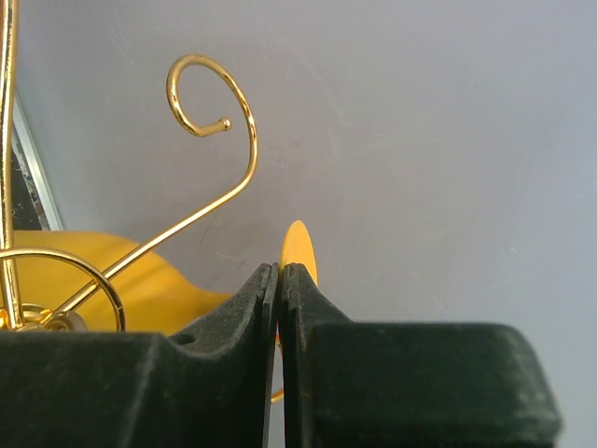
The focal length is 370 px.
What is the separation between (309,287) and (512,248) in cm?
16.9

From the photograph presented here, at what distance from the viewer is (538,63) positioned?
0.193 metres

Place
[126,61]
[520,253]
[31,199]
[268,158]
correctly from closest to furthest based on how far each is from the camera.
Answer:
[520,253] < [268,158] < [126,61] < [31,199]

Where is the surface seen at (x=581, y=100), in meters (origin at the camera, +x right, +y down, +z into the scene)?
(0.147, -0.066, 0.189)

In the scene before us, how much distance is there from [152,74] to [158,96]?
0.063 ft

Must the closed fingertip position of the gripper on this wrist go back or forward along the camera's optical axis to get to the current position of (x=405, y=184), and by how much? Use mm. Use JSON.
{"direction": "forward", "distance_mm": 93}

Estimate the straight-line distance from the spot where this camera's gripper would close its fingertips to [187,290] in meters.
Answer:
0.065

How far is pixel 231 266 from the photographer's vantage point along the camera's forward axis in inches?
13.16

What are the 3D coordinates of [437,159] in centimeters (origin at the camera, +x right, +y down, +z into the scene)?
(8.6, -4.3, 22.9)

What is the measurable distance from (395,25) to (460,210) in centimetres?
12.0

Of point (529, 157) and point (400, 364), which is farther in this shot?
point (529, 157)

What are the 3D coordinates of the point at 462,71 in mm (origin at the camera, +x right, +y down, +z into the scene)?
(94, -90, 210)

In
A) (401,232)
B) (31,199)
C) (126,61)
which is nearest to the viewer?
(401,232)

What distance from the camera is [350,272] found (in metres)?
0.279

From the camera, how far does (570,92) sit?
0.625ft

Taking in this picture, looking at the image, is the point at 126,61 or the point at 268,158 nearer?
the point at 268,158

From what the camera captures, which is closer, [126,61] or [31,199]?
[126,61]

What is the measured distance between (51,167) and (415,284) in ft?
1.345

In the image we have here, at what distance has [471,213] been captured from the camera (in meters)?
0.229

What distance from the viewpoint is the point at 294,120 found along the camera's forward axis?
0.268 m

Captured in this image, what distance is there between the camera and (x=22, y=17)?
379mm

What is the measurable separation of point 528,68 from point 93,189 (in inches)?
15.96

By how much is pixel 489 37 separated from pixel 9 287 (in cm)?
24.2

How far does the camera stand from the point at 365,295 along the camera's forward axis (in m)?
0.279

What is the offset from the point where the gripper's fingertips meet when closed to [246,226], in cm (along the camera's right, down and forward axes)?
(-3.7, -1.8, 16.4)

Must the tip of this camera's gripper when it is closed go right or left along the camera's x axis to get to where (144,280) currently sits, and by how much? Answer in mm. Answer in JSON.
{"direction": "left", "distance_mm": 70}

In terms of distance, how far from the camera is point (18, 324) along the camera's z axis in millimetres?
97
